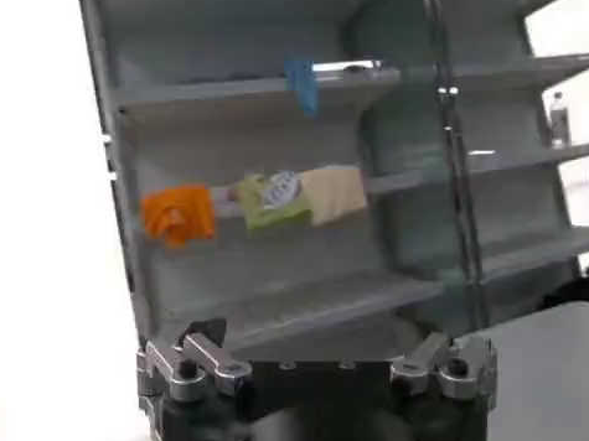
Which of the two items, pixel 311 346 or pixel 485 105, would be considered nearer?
pixel 311 346

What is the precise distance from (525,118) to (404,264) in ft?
3.077

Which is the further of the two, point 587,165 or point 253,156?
point 587,165

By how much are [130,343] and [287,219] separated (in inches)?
34.87

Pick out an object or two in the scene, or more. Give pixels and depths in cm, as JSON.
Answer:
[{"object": "shelves", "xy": [315, 301], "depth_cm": 131.5}]

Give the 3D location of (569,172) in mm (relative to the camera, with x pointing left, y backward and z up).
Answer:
(-1316, -1974, 228)

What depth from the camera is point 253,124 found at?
1.508 m

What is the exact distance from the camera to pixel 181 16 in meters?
1.403

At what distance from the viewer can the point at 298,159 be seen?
5.256 feet

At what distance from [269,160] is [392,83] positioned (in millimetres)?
519

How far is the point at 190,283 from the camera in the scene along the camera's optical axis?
1437 millimetres

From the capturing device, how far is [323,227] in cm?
159.4

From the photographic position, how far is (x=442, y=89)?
1215 millimetres

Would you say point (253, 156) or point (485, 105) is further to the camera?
point (485, 105)

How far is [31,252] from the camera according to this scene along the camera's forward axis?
4.916ft

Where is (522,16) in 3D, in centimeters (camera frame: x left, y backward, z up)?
(-87.0, -157.6, 77.8)

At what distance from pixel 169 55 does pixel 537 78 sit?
1.417 m

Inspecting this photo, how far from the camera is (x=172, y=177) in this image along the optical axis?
1457 millimetres
